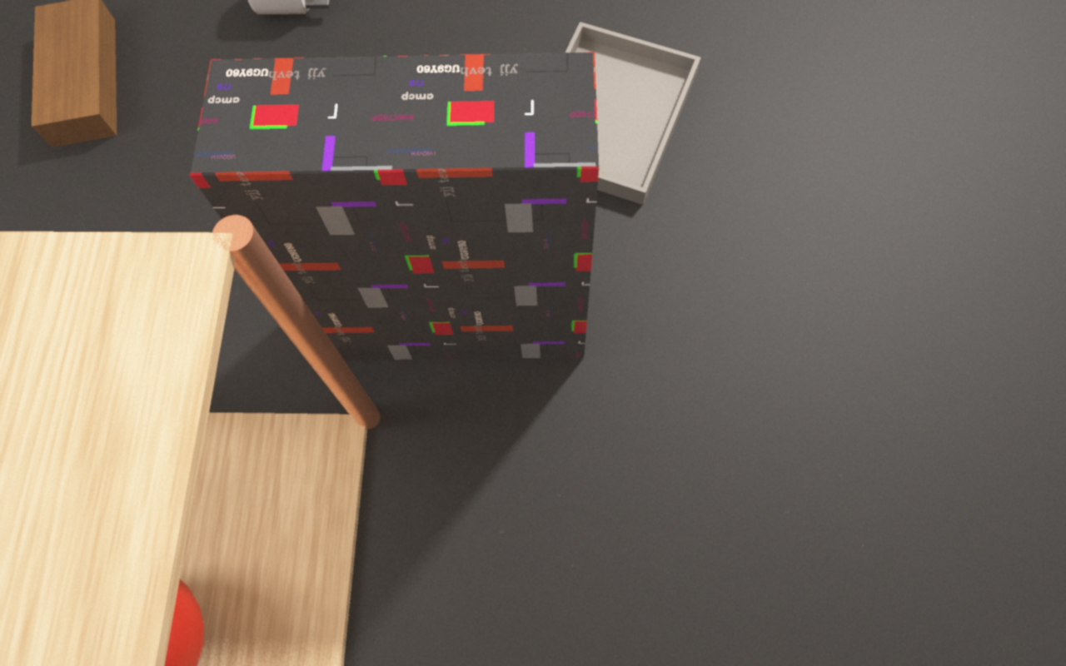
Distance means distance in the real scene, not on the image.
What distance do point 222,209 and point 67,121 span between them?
1.016 ft

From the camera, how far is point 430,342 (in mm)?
512

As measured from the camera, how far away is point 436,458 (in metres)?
0.514

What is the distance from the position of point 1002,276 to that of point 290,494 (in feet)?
1.559

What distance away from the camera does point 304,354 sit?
0.403m

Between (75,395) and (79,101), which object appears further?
(79,101)

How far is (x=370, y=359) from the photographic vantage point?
0.538 metres

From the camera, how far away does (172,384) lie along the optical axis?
28.5cm

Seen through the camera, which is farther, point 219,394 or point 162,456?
point 219,394

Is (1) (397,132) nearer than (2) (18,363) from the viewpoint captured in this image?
No

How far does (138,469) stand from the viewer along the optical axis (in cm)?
27.4

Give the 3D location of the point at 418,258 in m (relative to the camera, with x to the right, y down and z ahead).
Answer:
(-0.056, -0.036, 0.409)

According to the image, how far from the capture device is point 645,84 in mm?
613

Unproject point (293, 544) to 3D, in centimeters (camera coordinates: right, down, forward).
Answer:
(-14.0, 12.4, 49.0)

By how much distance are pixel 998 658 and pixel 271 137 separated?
0.463m

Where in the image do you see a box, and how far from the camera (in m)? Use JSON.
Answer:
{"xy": [416, 195], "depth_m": 0.355}

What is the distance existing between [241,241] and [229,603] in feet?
0.868

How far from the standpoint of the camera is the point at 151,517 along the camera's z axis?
26.8 centimetres
